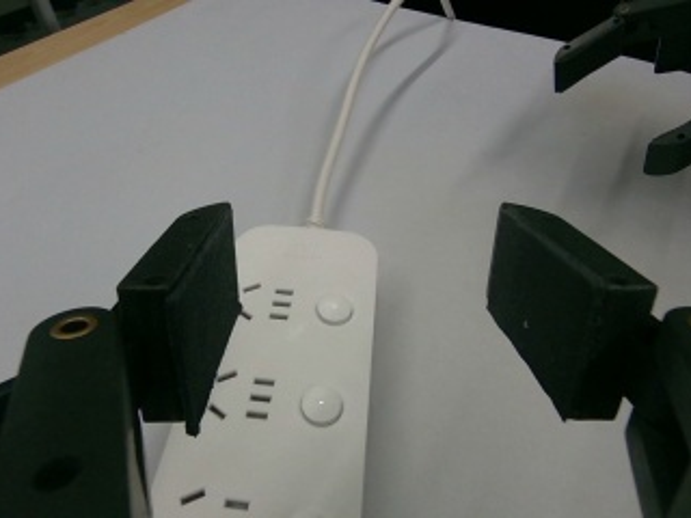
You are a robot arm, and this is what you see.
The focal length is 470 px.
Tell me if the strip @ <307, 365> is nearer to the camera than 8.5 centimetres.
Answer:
No
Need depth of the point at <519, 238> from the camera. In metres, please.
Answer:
0.098
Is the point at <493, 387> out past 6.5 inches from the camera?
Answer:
Yes
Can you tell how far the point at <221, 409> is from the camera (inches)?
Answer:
6.5
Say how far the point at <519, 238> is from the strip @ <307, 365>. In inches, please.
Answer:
4.1
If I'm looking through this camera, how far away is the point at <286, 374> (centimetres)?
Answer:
17.6
